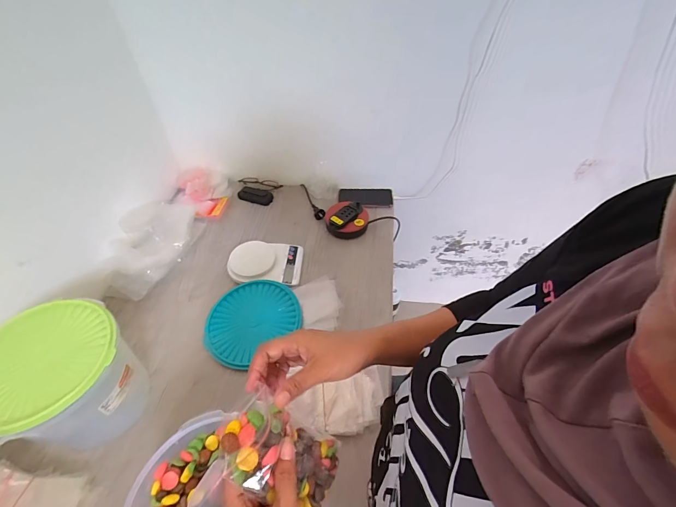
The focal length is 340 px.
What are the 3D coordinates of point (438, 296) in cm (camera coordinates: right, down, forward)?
(44.1, 18.9, 148.0)

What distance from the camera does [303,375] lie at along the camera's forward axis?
0.341m

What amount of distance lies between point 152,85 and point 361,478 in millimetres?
1033

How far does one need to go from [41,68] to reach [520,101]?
4.092 feet

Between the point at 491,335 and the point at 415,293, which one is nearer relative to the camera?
the point at 491,335

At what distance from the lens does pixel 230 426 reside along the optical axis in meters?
0.320

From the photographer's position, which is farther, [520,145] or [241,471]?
[520,145]

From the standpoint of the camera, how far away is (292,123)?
3.350ft

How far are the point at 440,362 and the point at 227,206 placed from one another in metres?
0.838

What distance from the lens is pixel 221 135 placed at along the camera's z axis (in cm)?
102.0

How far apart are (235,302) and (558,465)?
0.692m

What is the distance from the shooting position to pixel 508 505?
0.617ft

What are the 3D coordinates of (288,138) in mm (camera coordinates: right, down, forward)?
(-161, -371, 1085)

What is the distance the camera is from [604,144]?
91.4cm

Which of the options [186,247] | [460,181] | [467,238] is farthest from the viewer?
[467,238]

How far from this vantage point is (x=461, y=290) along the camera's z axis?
1.440m

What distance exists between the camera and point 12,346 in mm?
517

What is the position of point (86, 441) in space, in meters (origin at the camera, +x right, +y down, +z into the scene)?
(-0.442, 0.329, 0.590)

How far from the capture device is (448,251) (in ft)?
4.248

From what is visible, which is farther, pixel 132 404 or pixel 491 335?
pixel 132 404

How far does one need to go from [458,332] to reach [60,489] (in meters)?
0.665

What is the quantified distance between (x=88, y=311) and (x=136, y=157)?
68.7 cm

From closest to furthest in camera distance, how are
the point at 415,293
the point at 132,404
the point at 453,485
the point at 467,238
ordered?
the point at 453,485 < the point at 132,404 < the point at 467,238 < the point at 415,293
